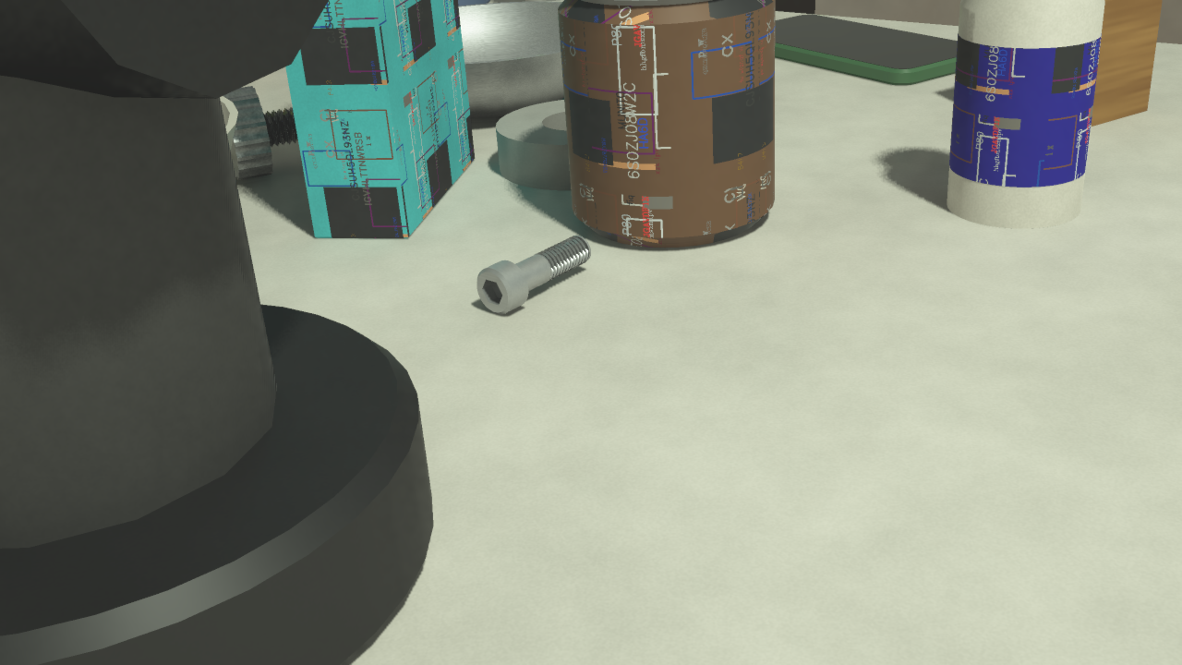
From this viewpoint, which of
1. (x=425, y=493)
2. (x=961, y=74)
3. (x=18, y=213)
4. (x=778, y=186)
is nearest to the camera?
(x=18, y=213)

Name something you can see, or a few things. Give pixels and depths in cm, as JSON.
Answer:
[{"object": "phone", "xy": [864, 50], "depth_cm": 63.6}]

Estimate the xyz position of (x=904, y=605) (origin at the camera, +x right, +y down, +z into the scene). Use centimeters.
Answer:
(6.3, 5.5, 24.3)

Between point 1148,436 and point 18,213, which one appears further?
point 1148,436

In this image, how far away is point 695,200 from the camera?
1.349 ft

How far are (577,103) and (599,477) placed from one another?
0.167 metres

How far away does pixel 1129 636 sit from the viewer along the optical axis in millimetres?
230

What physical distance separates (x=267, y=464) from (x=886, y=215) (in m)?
0.271

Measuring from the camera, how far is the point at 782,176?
1.594 feet

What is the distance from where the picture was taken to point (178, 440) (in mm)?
227

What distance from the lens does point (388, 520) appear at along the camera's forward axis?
23.9cm

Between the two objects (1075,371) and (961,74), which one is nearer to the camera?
(1075,371)

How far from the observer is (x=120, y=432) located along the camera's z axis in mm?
218

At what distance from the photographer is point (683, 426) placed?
312 mm

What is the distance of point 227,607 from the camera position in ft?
0.683

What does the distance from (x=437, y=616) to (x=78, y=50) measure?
0.132 m

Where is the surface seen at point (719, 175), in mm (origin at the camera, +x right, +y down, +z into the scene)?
(43, -53, 410)

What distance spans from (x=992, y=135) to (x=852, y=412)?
0.484 feet
